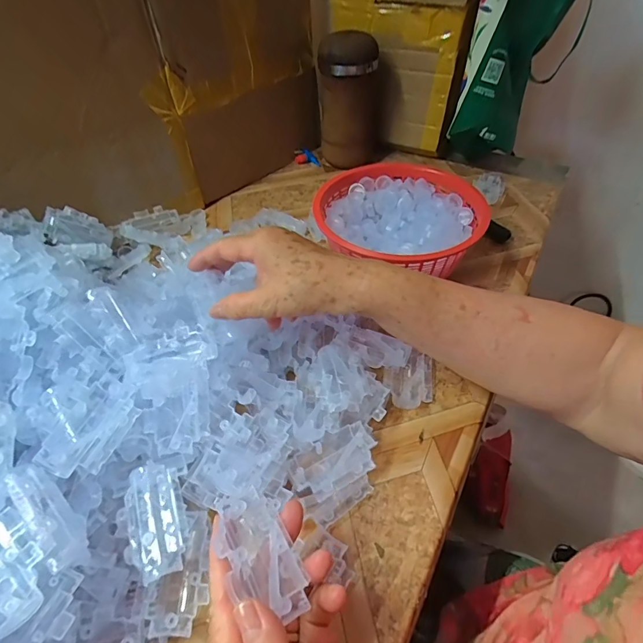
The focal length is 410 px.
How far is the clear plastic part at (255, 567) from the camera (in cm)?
22.5
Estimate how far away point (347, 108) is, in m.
0.575
